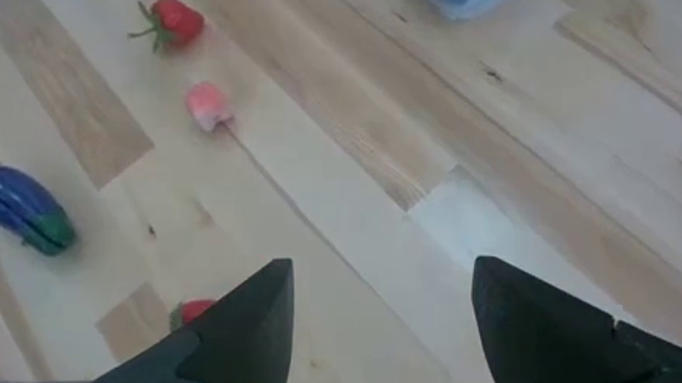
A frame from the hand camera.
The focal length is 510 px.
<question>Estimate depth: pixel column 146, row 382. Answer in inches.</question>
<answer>Looks like 2.3 inches.</answer>
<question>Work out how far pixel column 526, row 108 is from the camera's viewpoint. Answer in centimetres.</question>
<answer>About 30.7 centimetres from the camera.</answer>
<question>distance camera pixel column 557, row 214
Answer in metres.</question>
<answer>Close to 0.280 metres.</answer>
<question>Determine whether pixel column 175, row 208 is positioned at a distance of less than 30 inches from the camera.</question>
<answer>yes</answer>
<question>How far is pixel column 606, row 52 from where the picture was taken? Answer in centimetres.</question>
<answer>I'd estimate 31.4 centimetres.</answer>
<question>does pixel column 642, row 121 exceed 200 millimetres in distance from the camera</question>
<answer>yes</answer>
